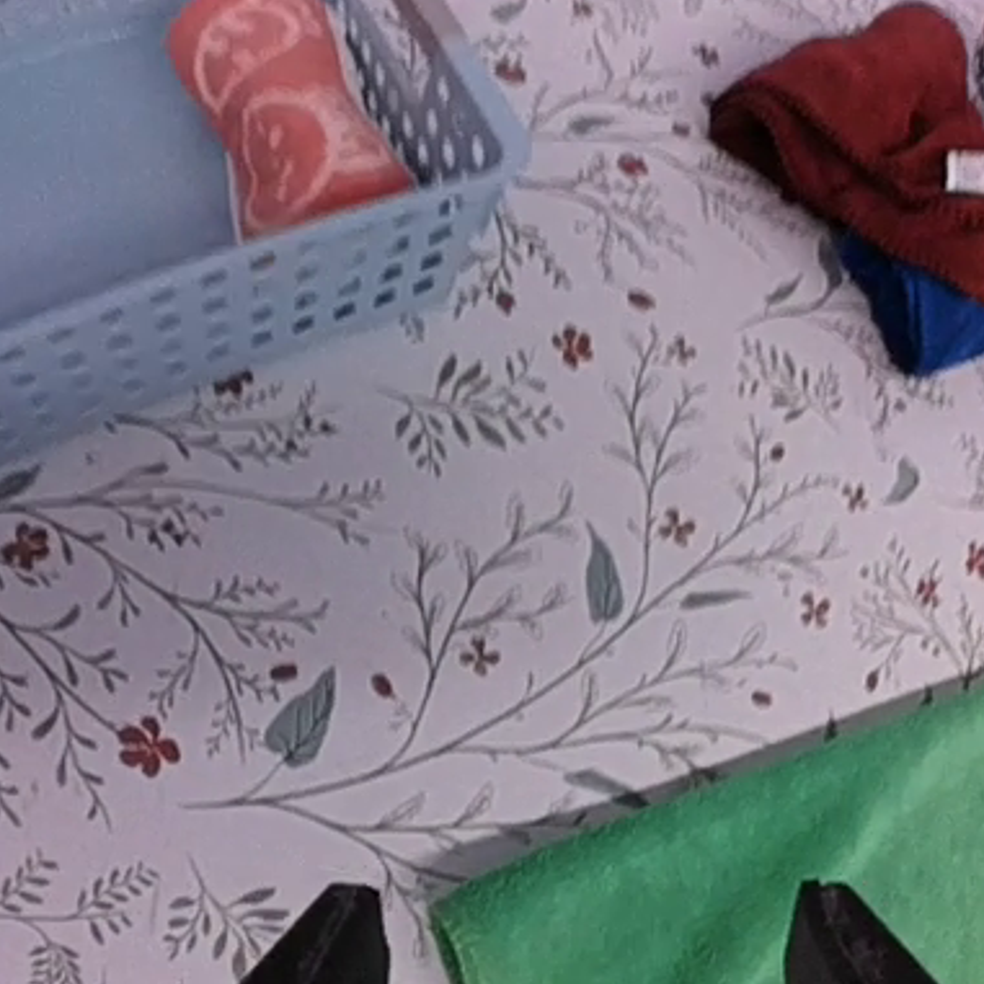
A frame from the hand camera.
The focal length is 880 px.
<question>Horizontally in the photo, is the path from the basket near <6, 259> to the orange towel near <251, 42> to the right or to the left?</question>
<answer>right</answer>
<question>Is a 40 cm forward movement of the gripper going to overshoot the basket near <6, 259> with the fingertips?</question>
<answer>yes</answer>
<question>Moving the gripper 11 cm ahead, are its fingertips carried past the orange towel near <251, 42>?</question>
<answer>no</answer>
